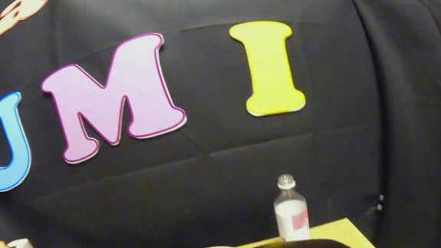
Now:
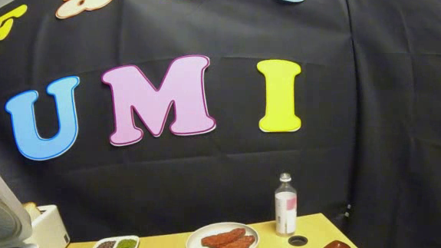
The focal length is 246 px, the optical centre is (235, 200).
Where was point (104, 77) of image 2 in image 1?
[44, 86]
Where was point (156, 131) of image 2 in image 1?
[113, 138]
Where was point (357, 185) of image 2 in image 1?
[390, 172]
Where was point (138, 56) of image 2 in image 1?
[77, 52]
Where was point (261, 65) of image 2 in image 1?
[235, 31]
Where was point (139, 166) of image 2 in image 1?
[105, 183]
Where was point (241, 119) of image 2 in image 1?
[221, 104]
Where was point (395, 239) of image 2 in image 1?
out of view
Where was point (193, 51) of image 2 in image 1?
[142, 31]
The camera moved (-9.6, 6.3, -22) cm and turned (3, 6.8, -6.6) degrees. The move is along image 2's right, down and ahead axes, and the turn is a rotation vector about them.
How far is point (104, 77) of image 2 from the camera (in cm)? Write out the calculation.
Same point in image 1: (44, 86)
Lens distortion: too large to triangulate
Depth by eye ≈ 63.3 cm
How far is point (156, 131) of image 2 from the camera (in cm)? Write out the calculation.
Same point in image 1: (113, 138)
Lens distortion: too large to triangulate
Depth by eye ≈ 75.1 cm
